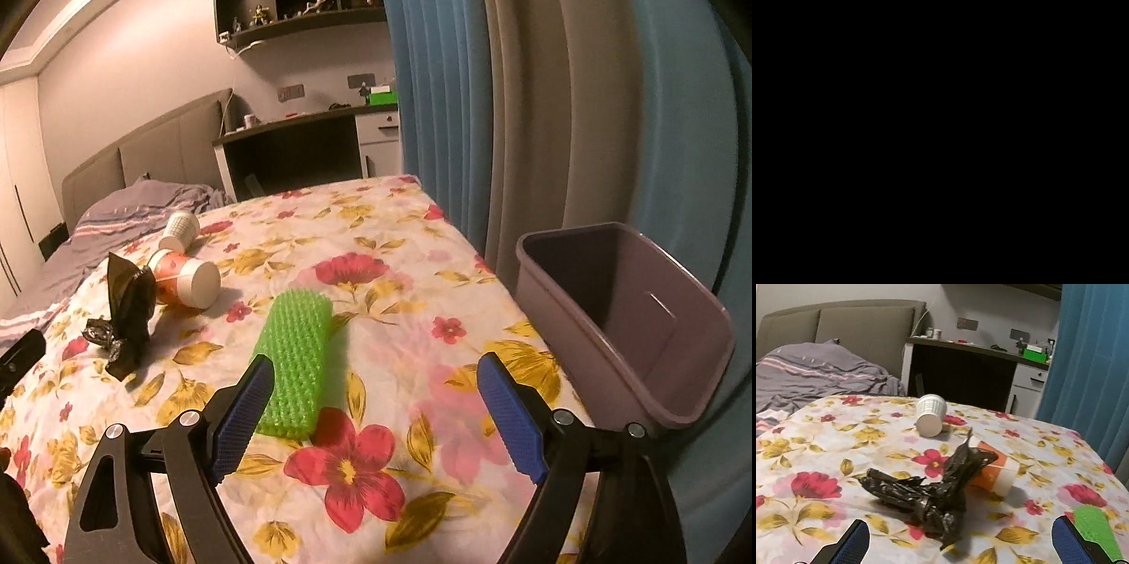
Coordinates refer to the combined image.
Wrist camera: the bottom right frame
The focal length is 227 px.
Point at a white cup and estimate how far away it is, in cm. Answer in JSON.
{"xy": [930, 415], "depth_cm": 42.1}
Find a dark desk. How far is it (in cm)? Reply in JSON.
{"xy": [964, 370], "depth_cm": 153.0}
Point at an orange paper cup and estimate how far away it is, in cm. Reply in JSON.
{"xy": [995, 473], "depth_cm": 29.0}
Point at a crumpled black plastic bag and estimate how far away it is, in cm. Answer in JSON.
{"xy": [926, 491], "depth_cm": 24.6}
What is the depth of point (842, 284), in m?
1.417
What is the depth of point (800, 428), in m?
0.381
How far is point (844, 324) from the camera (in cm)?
143.8
